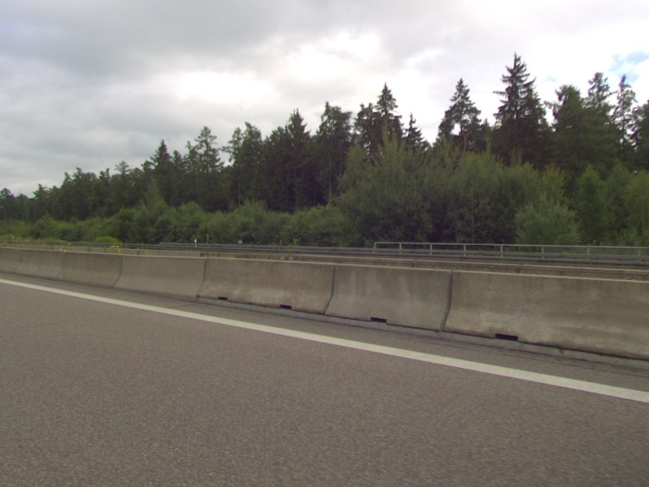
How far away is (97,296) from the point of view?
12.5 metres

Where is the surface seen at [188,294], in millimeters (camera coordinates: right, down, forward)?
(-2713, 984, 11015)

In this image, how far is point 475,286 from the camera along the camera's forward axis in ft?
8.70

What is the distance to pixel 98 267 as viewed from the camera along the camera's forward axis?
14140 millimetres

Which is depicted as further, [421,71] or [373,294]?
[373,294]

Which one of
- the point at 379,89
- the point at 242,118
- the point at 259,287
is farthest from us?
the point at 259,287

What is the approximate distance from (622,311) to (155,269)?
11172 mm

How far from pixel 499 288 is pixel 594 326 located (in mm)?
446

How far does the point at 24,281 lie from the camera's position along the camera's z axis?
16.7 m

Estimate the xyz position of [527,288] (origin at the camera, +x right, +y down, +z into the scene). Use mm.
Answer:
(940, 203, 2475)

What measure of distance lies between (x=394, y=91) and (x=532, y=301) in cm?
134

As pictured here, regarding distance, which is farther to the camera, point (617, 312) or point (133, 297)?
point (133, 297)

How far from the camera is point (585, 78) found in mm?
2303

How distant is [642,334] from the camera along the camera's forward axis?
7.08ft

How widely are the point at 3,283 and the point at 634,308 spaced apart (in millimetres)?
17274

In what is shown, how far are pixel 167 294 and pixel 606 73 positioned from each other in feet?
34.3

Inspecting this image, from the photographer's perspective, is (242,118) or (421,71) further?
(242,118)

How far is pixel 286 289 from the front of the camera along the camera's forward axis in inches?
365

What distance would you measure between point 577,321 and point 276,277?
7404mm

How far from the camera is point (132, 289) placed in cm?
1268

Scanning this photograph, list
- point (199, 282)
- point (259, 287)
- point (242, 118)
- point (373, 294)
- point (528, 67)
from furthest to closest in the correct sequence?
point (199, 282)
point (259, 287)
point (373, 294)
point (242, 118)
point (528, 67)

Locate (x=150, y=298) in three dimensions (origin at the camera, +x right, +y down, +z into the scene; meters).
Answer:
(-3.78, 1.14, 12.01)

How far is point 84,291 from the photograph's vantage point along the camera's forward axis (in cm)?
1349
